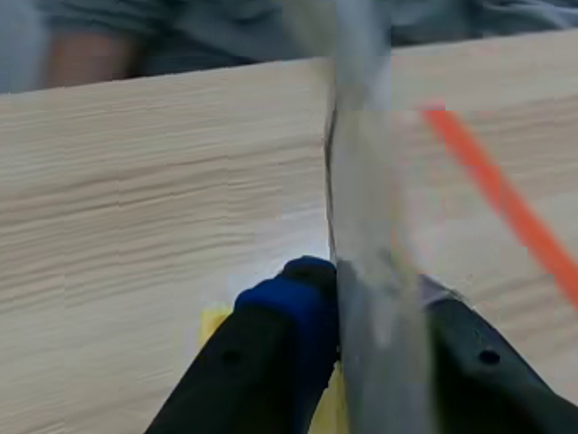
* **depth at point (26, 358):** 0.274 m
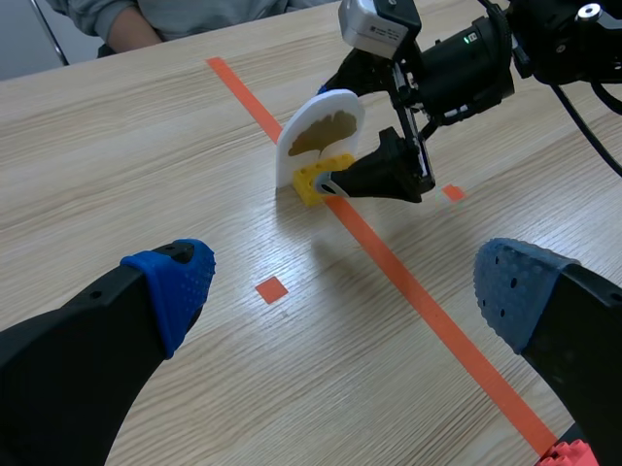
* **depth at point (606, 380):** 0.074 m
